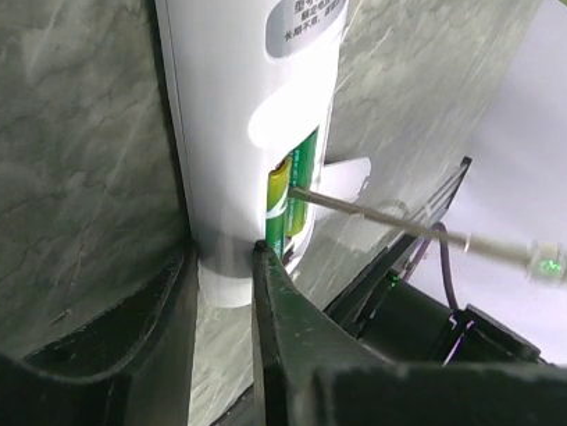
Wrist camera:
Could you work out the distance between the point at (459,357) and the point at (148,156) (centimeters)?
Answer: 35.0
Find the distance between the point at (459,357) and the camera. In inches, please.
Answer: 16.0
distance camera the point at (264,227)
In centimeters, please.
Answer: 14.2
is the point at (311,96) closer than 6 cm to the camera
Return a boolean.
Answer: false
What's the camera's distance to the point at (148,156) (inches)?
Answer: 4.5
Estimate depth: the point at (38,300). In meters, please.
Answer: 0.106
